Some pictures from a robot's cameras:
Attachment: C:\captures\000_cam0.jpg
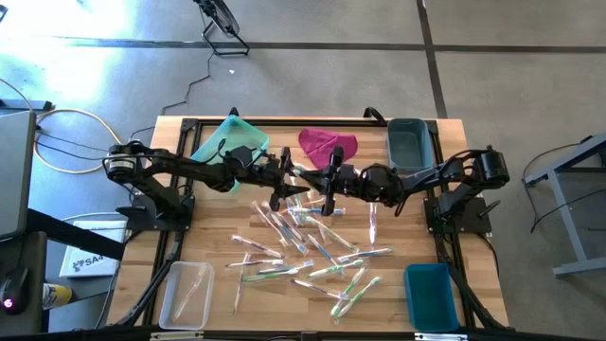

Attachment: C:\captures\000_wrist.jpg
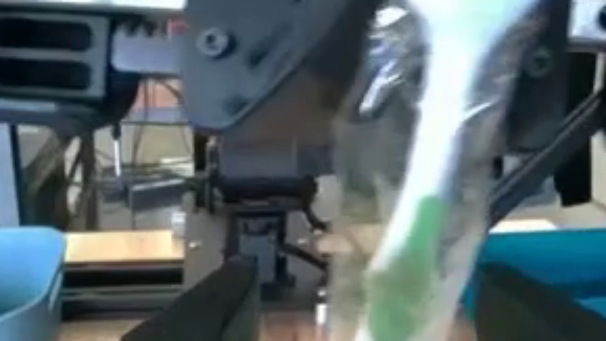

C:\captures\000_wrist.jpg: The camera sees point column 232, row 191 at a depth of 22.6 inches.
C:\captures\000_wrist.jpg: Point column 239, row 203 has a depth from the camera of 23.0 inches.
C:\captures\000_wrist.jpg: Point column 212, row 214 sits 23.5 inches from the camera.
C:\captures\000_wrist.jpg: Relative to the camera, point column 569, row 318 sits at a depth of 3.3 inches.
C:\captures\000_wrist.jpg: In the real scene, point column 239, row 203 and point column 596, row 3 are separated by 18.0 inches, point to point.
